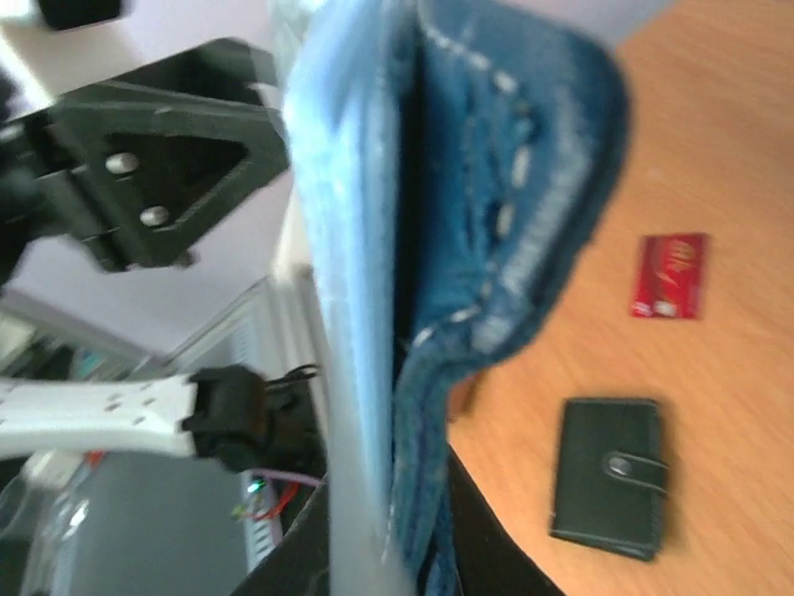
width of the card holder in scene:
7 centimeters.
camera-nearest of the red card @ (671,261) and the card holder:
The card holder.
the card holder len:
11 centimeters.
